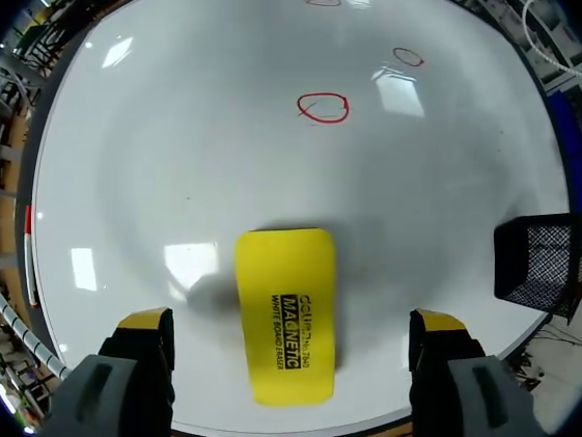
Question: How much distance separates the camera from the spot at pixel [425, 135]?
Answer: 13.7 cm.

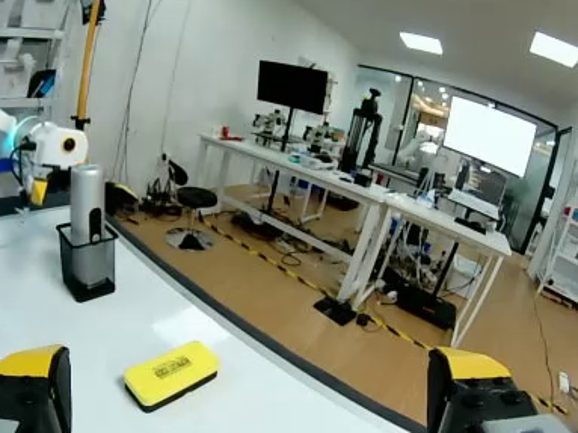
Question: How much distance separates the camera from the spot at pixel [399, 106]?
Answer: 533.5 cm.

